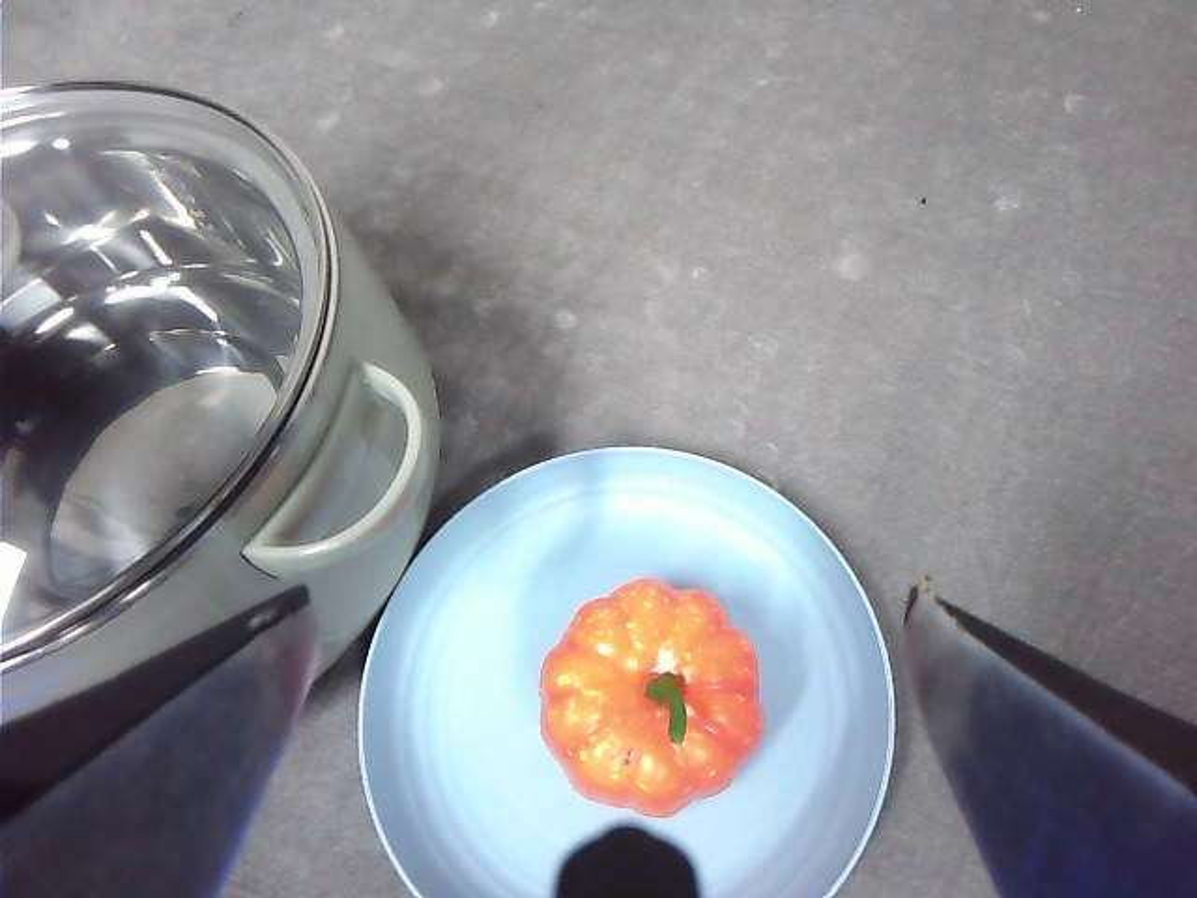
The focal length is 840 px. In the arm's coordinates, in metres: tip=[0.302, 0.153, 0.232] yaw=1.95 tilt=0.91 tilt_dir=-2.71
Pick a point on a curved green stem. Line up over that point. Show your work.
Curved green stem: pixel (663, 691)
Where the gripper would land: (641, 785)
Gap right in the image ≈ 0.008 m
Gap up in the image ≈ 0.027 m
Image right, in the arm's axes = (cos(yaw), sin(yaw)) = (cos(1.95), sin(1.95)) = (-0.370, 0.929)
Image up, in the arm's axes = (-sin(yaw), cos(yaw)) = (-0.929, -0.370)
Move = gap right · image right + gap up · image up = 0.008 · (-0.370, 0.929) + 0.027 · (-0.929, -0.370) = (-0.028, -0.003) m
Target = tip + move = (0.302, 0.153) + (-0.028, -0.003) = (0.274, 0.150) m
Distance to move = √((-0.028)² + (-0.003)²) = 0.028 m
Lined up before the move (within 0.02 m)? 0.028 ≥ 0.02, so no
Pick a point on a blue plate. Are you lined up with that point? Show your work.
Blue plate: pixel (479, 818)
Where the gripper would land: (641, 785)
Gap right in the image ≈ -0.063 m
Gap up in the image ≈ -0.003 m
Image right, in the arm's axes = (cos(yaw), sin(yaw)) = (cos(1.95), sin(1.95)) = (-0.370, 0.929)
Image up, in the arm's axes = (-sin(yaw), cos(yaw)) = (-0.929, -0.370)
Move = gap right · image right + gap up · image up = -0.063 · (-0.370, 0.929) + (-0.003) · (-0.929, -0.370) = (0.026, -0.057) m
Target = tip + move = (0.302, 0.153) + (0.026, -0.057) = (0.328, 0.096) m
Distance to move = √(0.026² + (-0.057)²) = 0.063 m
Lined up (within 0.02 m)? 0.063 ≥ 0.02, so no
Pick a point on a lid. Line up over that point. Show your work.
Lid: pixel (163, 298)
Where the gripper would land: (641, 785)
Gap right in the image ≈ -0.210 m
Gap up in the image ≈ 0.201 m
Image right, in the arm's axes = (cos(yaw), sin(yaw)) = (cos(1.95), sin(1.95)) = (-0.370, 0.929)
Image up, in the arm's axes = (-sin(yaw), cos(yaw)) = (-0.929, -0.370)
Move = gap right · image right + gap up · image up = -0.210 · (-0.370, 0.929) + 0.201 · (-0.929, -0.370) = (-0.109, -0.269) m
Target = tip + move = (0.302, 0.153) + (-0.109, -0.269) = (0.193, -0.116) m
Distance to move = √((-0.109)² + (-0.269)²) = 0.290 m
Lined up before the move (within 0.02 m)? 0.290 ≥ 0.02, so no
